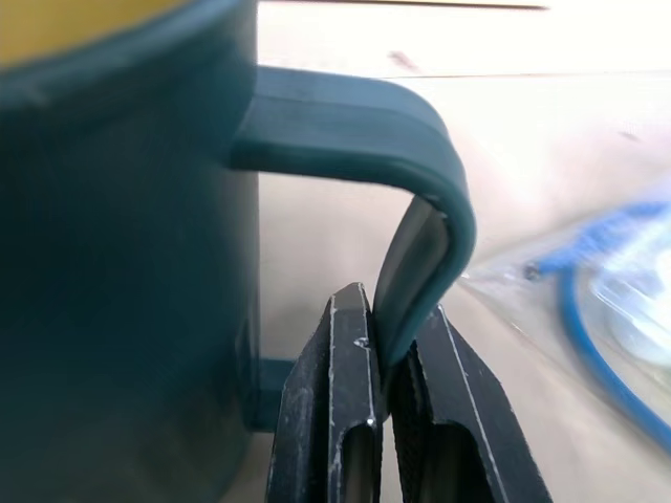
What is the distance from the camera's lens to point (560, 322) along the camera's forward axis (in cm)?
13.1

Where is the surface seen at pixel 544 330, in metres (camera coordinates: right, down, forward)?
(0.067, 0.025, 0.129)

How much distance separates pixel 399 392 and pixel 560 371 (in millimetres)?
77

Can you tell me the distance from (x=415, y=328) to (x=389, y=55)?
8.91 inches

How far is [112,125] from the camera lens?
0.166 ft

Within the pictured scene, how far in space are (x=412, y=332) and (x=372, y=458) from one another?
0.019 meters

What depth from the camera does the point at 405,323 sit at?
6.5 cm

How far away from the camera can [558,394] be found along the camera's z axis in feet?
0.386

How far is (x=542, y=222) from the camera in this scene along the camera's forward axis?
15.8cm

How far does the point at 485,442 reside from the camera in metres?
0.057

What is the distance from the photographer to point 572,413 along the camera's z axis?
0.377 ft

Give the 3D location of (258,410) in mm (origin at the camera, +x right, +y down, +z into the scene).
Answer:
(-16, 36, 94)

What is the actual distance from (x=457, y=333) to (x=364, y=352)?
17 mm

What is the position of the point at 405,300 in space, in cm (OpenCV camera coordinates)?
(1.2, 0.8, 6.5)

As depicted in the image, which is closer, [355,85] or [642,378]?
[355,85]

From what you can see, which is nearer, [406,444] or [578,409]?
[406,444]

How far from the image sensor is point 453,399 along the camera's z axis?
0.061 meters

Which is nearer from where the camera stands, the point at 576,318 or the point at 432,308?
the point at 432,308

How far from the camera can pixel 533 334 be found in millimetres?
128

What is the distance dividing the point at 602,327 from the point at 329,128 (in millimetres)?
120
